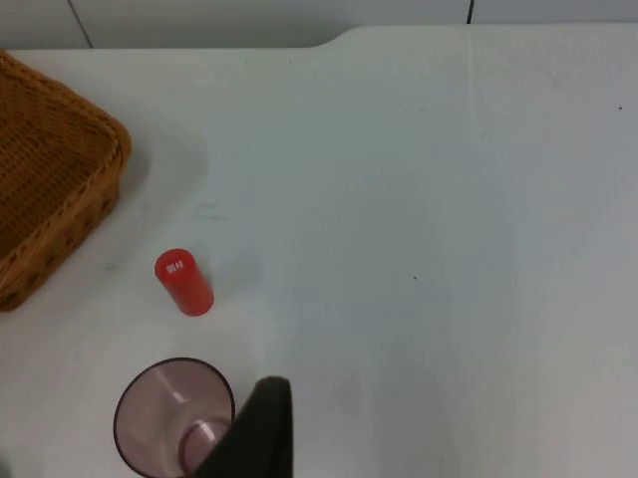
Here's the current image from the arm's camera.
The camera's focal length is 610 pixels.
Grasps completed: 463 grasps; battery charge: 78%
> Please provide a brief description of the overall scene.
The photo shows a pale, mostly empty surface viewed from above. A brown woven basket is partly visible at the left, with a small red cylinder and a translucent pinkish cup nearby. A dark part, apparently belonging to the gripper, extends into view at the bottom.
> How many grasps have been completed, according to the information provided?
A total of 463 grasps have been completed.
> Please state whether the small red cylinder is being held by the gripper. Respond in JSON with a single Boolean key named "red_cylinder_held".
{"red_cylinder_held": false}
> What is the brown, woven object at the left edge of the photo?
A wicker basket
> depth of the point at (168, 122)
From the viewpoint of this photo, the point at (168, 122) is 23.1 in away.
